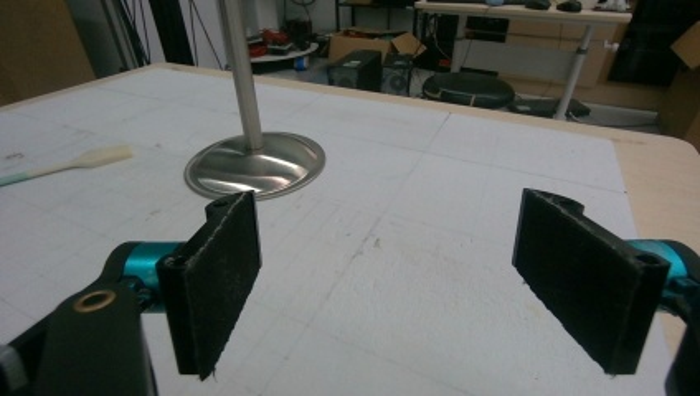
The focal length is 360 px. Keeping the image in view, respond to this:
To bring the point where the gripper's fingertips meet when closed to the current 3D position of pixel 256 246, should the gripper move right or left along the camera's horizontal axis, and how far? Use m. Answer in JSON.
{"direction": "left", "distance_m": 0.034}

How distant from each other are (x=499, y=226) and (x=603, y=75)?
2593 mm

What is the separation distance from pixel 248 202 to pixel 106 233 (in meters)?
0.27

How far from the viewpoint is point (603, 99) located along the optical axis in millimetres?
2286

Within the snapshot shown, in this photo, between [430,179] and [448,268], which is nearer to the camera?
[448,268]

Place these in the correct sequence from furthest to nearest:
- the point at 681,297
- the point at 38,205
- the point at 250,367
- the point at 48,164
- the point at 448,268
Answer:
the point at 48,164
the point at 38,205
the point at 448,268
the point at 250,367
the point at 681,297

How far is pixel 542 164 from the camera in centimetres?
38.3

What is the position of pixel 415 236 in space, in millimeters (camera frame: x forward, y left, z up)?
(288, -52, -32)

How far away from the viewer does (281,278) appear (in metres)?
0.25

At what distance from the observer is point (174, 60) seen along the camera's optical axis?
1.46 m

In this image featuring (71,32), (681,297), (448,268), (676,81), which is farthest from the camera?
(676,81)

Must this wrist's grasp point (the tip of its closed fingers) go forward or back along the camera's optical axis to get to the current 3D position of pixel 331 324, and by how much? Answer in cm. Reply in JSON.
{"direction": "forward", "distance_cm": 10.8}

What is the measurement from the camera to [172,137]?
0.44 m

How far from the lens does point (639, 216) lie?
31.3cm

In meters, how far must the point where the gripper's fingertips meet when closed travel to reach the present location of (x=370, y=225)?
0.19

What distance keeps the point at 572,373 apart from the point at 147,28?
1672 mm

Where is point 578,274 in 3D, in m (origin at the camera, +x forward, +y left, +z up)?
(0.079, -0.051, -0.017)

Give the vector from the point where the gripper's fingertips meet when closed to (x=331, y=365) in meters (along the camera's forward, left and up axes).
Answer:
(0.086, 0.019, -0.087)

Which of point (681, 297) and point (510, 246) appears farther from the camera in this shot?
point (510, 246)

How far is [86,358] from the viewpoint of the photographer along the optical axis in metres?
0.05

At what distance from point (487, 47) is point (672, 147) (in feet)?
5.48

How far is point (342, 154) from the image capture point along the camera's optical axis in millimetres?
405

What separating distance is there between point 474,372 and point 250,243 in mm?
162

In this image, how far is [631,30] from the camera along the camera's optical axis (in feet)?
6.95

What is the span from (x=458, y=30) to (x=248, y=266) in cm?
212.6

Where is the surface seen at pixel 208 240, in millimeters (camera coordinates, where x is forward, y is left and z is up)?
(73, 29, -9)

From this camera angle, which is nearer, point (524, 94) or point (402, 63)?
point (402, 63)
